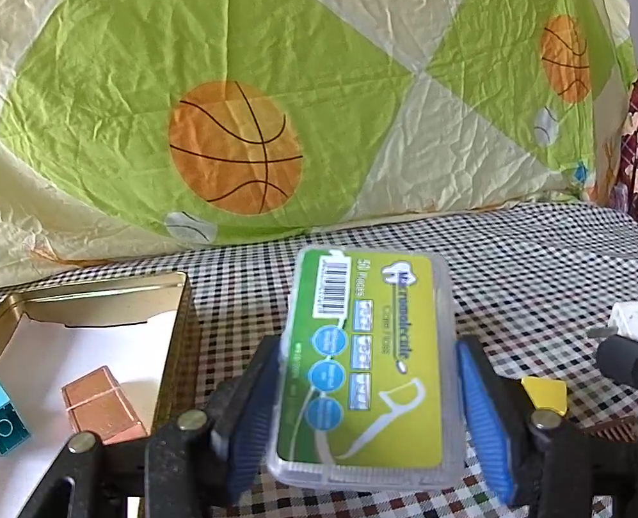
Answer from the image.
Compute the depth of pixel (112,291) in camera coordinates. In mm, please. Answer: About 311 millimeters.
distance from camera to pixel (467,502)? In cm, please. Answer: About 15.6 centimeters.
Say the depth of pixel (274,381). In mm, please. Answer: About 103 millimeters.
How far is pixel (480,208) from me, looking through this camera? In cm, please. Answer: About 55.2 centimeters.
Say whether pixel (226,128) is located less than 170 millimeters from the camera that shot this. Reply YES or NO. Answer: NO.
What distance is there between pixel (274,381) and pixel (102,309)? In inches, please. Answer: About 11.1 inches.
